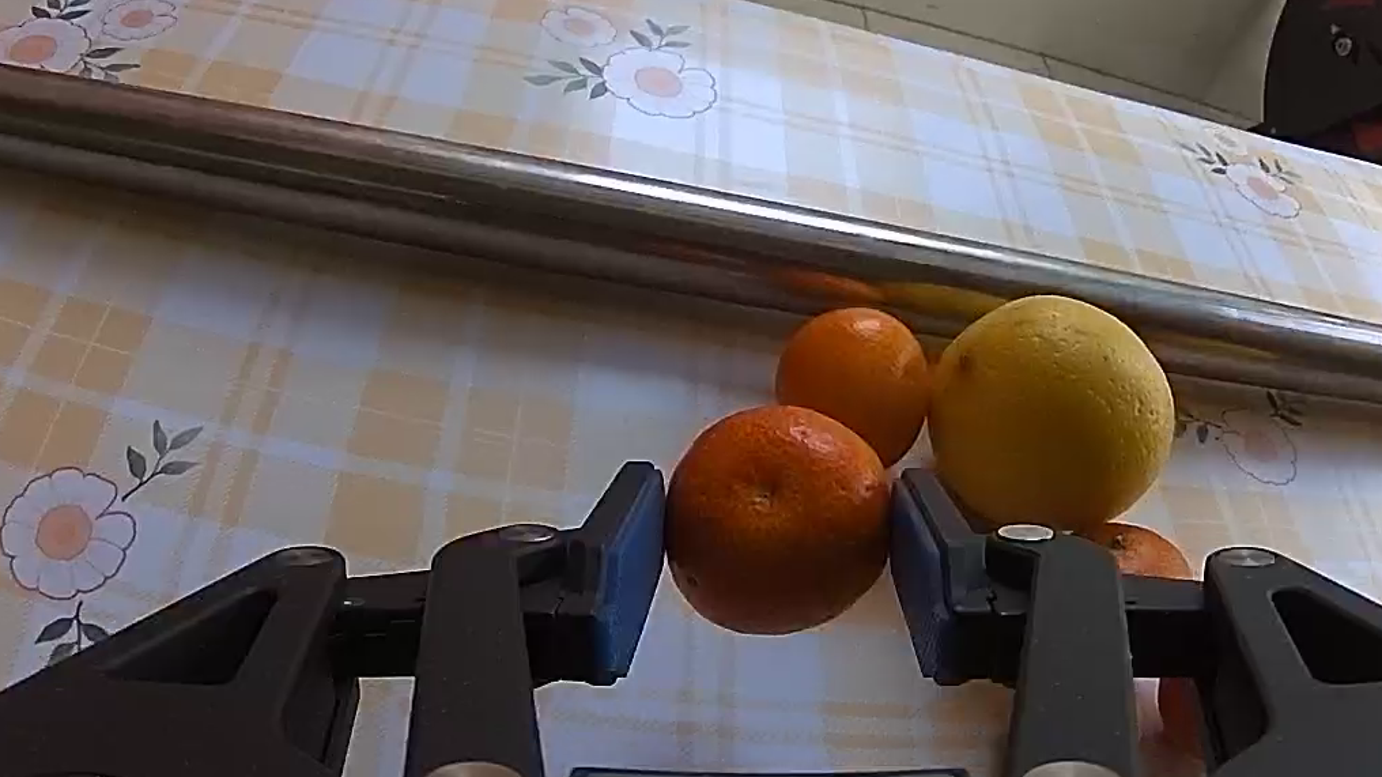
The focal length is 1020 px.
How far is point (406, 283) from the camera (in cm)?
24.1
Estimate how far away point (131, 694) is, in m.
0.06
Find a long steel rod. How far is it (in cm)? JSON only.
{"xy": [310, 172], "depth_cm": 23.1}
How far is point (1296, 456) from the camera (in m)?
0.29
